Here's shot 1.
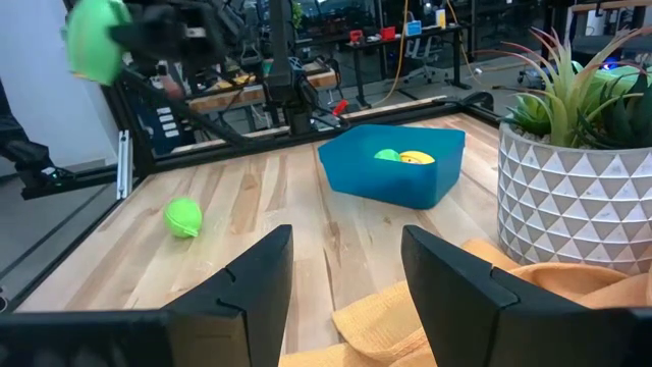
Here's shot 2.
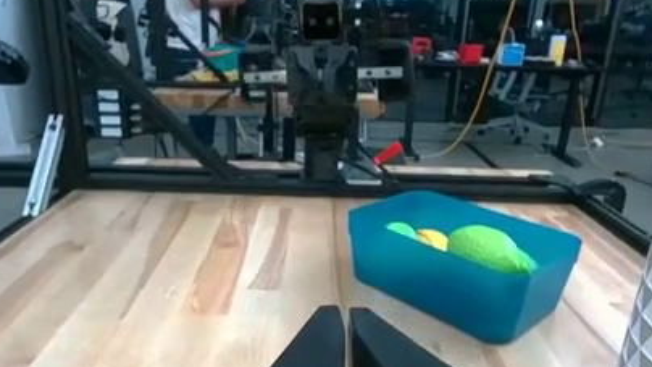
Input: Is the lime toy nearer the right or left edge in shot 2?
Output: Right.
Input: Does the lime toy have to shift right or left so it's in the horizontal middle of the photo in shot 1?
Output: Right.
